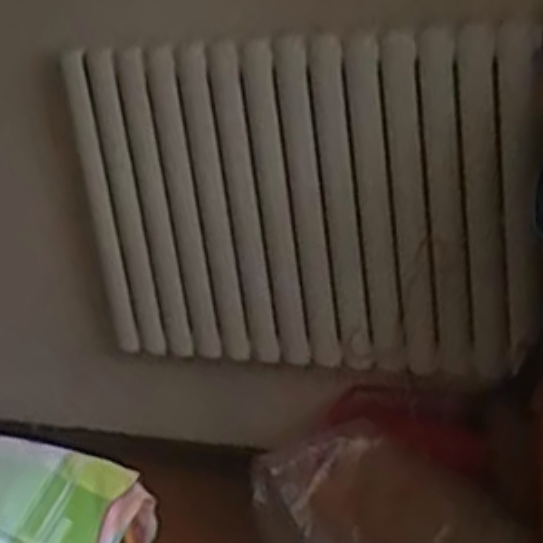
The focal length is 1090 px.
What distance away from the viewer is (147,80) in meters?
2.02

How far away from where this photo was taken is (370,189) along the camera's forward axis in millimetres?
1938

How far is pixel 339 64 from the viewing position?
178.8cm

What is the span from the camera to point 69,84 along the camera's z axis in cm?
208.5

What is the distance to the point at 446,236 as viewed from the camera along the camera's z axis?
6.223 ft

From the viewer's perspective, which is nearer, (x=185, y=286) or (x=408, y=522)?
(x=408, y=522)

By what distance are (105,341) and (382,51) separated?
918 millimetres

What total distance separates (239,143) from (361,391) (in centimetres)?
54.5

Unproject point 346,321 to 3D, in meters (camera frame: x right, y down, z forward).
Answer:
(0.142, 0.094, 2.057)

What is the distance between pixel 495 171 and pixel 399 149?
207 mm

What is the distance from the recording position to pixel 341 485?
203.2cm

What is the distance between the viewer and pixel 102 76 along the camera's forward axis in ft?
6.73

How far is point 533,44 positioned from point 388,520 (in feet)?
2.92

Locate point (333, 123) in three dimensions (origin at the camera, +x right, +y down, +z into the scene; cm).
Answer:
(10.8, -25.3, 190.0)

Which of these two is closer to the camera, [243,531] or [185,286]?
[243,531]

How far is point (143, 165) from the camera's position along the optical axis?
2107 mm

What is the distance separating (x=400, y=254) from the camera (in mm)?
1963

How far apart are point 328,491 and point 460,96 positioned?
0.79 meters

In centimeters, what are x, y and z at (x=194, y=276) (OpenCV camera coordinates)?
(-15.2, 0.9, 217.0)

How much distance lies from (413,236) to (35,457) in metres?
0.77
